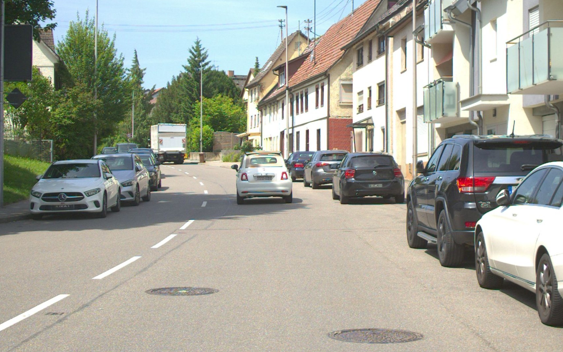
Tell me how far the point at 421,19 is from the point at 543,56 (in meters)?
19.9

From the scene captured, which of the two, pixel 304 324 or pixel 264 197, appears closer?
pixel 304 324

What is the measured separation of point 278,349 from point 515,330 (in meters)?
2.39

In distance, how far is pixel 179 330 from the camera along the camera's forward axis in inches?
391

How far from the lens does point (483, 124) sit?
36188mm

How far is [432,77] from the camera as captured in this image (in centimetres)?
4338

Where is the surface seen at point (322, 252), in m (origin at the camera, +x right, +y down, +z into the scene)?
(0.65, 1.21, 17.96)

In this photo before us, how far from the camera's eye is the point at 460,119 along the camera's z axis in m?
36.1

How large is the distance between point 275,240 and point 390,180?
1089cm

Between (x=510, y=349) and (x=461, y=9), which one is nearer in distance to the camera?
(x=510, y=349)

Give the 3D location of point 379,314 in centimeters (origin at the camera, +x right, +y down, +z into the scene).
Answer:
(96, 135, 1114)

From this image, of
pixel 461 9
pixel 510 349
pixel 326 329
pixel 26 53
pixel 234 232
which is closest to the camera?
pixel 510 349

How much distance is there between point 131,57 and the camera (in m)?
61.6

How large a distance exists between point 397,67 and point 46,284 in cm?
3913

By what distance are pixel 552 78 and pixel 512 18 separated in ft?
23.6

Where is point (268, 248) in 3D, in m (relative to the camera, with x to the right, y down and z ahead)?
(-0.20, 1.19, 18.61)

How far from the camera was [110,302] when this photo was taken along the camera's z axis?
11.7 metres

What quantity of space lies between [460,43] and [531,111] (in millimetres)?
8369

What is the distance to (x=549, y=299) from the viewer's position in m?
10.1

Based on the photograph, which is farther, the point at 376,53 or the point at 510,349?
the point at 376,53

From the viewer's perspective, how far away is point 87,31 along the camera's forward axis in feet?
199

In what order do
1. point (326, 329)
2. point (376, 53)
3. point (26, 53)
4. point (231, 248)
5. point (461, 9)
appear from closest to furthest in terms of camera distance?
point (326, 329) < point (231, 248) < point (26, 53) < point (461, 9) < point (376, 53)

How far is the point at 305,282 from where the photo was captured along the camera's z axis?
1377 cm
